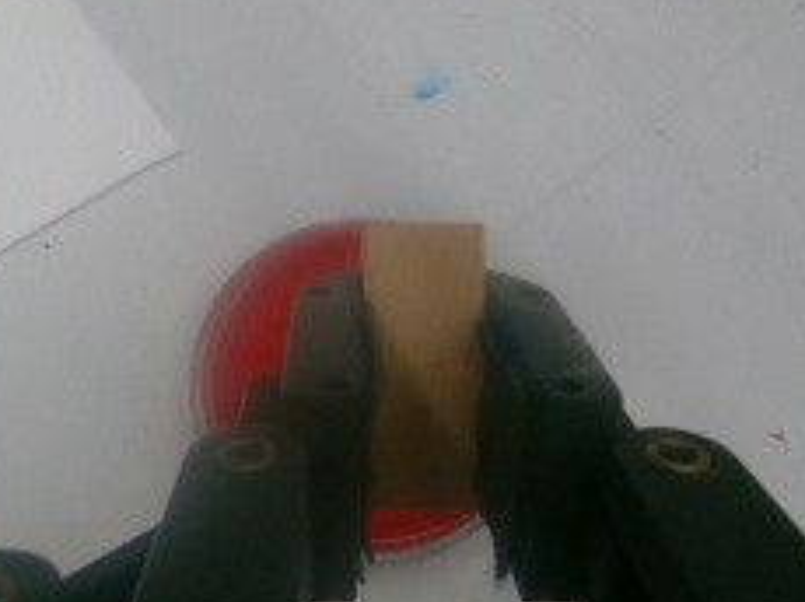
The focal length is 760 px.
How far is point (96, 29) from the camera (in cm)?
20.9
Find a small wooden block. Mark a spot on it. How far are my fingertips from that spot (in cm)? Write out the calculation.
Where the fingertips would meet: pixel (416, 358), depth ≈ 11.2 cm
Small wooden block: pixel (421, 257), depth ≈ 9.5 cm
Forward = object depth − fingertip depth = 9.5 − 11.2 = -1.7 cm
Right of the fingertips ≈ -0.1 cm
Down from the fingertips ≈ -1.4 cm
Total distance = √(forward² + right² + down²) = √((-1.7)² + (-0.1)² + (-1.4)²) = 2.2 cm
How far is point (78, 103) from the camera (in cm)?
20.1
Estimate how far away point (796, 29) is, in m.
0.233
